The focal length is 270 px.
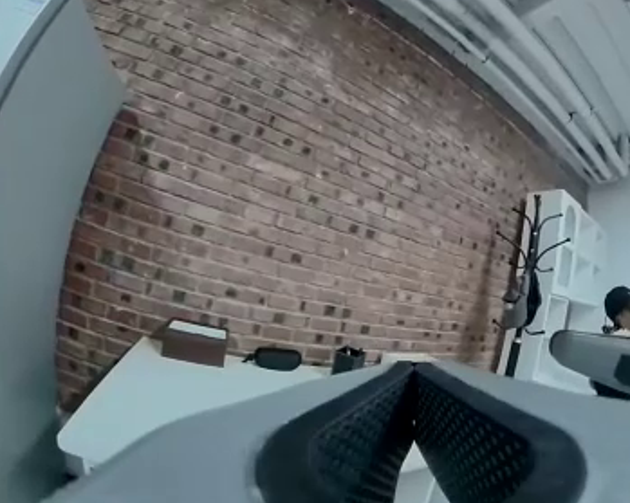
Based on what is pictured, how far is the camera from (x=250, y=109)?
3.292ft

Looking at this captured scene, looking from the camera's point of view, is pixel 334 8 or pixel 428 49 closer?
pixel 334 8

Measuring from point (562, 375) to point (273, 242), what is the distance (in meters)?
1.629

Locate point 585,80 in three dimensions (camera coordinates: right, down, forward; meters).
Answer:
(1.910, -1.319, 1.124)

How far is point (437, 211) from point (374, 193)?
37.1 cm

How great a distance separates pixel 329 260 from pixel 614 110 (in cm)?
264.4

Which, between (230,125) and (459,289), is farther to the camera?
(459,289)

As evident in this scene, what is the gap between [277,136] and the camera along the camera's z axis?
3.409ft

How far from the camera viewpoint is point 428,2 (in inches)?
38.73

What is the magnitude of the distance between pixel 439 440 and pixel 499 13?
64.14 inches

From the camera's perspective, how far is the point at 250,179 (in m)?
1.023

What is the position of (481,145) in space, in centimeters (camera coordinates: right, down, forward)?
(95.4, -64.7, 133.5)

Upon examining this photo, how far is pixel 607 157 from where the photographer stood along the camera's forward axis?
4.535 ft

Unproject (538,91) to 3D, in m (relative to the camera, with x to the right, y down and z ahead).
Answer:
(1.326, -1.033, 1.140)

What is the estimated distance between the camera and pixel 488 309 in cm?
139.4

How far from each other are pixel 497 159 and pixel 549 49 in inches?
37.69

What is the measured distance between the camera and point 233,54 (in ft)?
3.175

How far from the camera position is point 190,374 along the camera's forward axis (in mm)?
807

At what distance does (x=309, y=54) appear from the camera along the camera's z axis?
104.4 cm

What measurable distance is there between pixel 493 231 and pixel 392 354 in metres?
0.954

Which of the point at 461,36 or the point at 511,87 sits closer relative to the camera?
the point at 461,36
